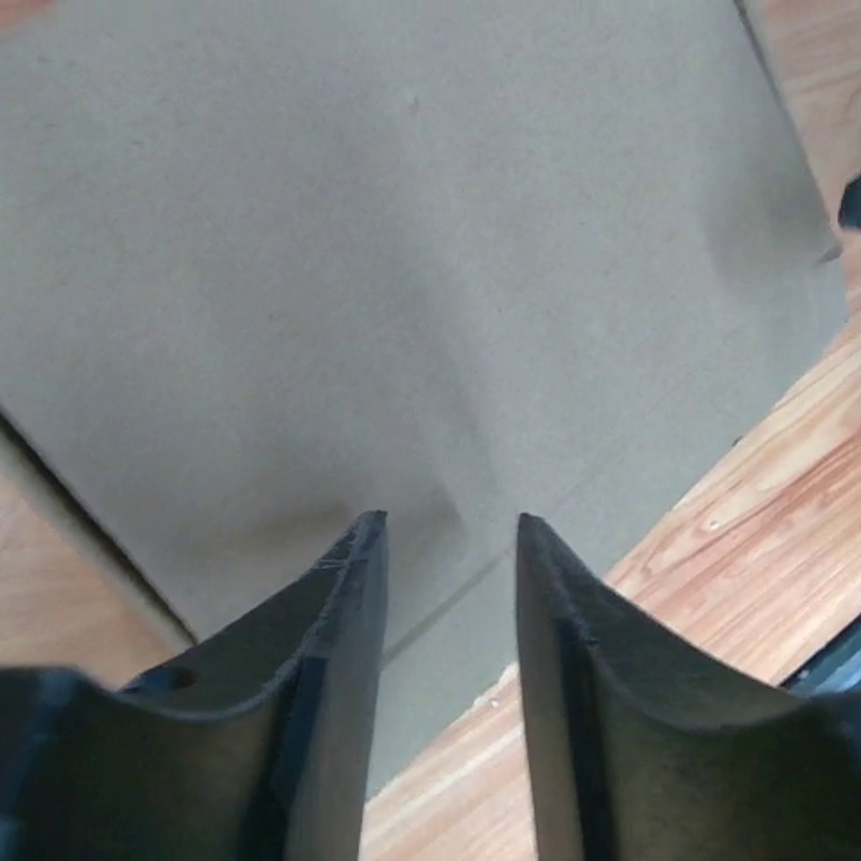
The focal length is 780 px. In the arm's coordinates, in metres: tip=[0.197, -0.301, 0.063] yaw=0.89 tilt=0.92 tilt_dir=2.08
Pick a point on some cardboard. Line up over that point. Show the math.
Cardboard: pixel (329, 259)
Going straight down, the gripper lands at: (383, 504)
Offset right in the image ≈ -0.014 m
Offset up in the image ≈ 0.054 m
Image right, in the arm's axes = (cos(yaw), sin(yaw)) = (cos(0.89), sin(0.89)) = (0.629, 0.777)
Image up, in the arm's axes = (-sin(yaw), cos(yaw)) = (-0.777, 0.629)
Move = offset right * image right + offset up * image up = -0.014 * (0.629, 0.777) + 0.054 * (-0.777, 0.629) = (-0.051, 0.023) m
Target = tip + move = (0.197, -0.301) + (-0.051, 0.023) = (0.146, -0.278) m
Distance to move = sqrt((-0.051)^2 + 0.023^2) = 0.056 m
Lined up before moving (within 0.02 m)? 0.056 >= 0.02, so no
